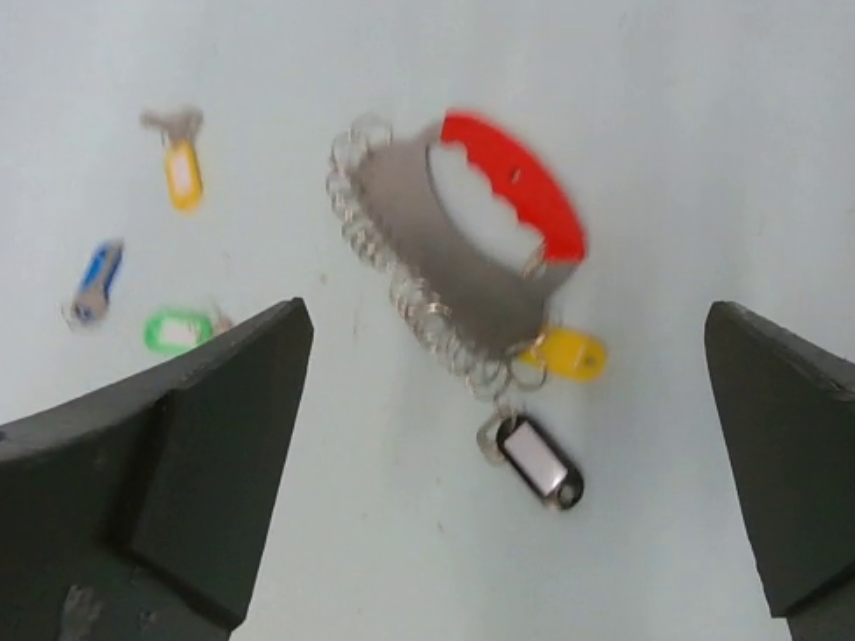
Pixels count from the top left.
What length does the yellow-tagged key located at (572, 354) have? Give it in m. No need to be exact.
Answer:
0.03 meters
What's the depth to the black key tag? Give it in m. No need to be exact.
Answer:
0.31 meters
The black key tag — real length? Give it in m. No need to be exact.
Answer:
0.05 meters
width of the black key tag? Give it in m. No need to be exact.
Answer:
0.02 meters
